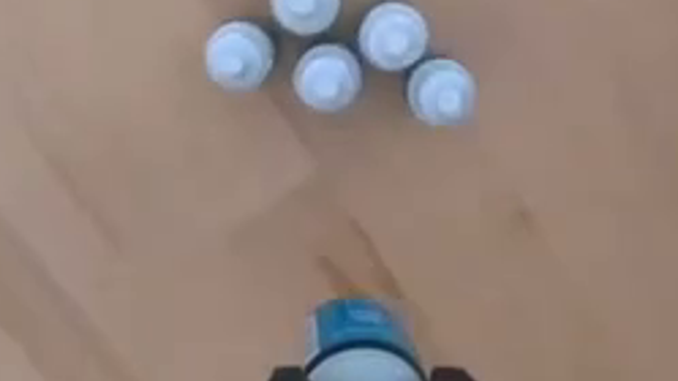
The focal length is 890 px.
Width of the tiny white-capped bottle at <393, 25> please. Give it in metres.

0.018 m

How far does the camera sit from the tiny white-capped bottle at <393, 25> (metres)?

0.223 m

